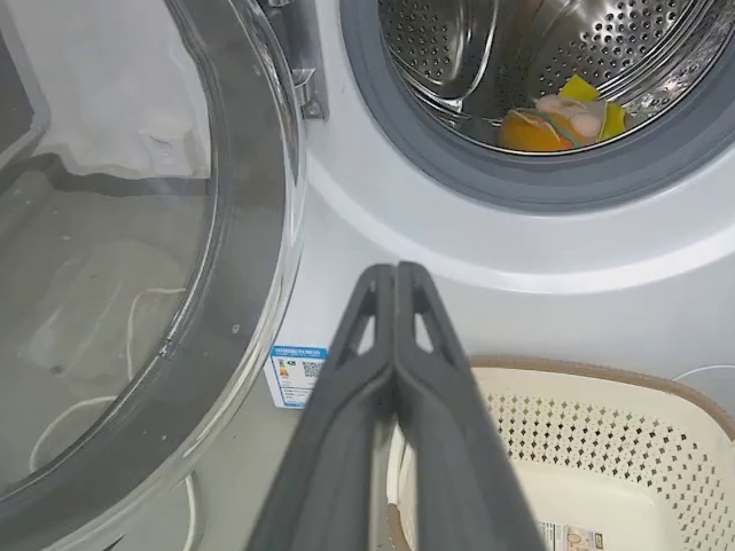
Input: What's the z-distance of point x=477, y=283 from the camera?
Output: 21.1 in
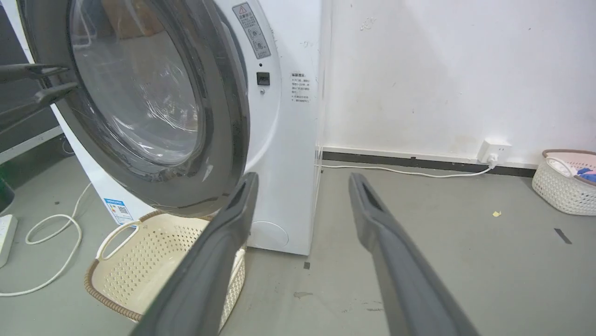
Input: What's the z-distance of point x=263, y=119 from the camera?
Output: 17.1 in
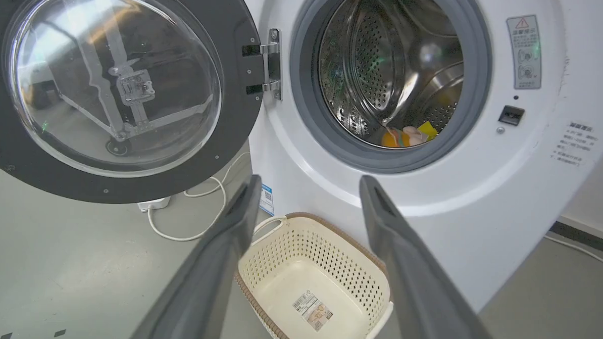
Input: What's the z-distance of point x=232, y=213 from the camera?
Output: 3.5 in
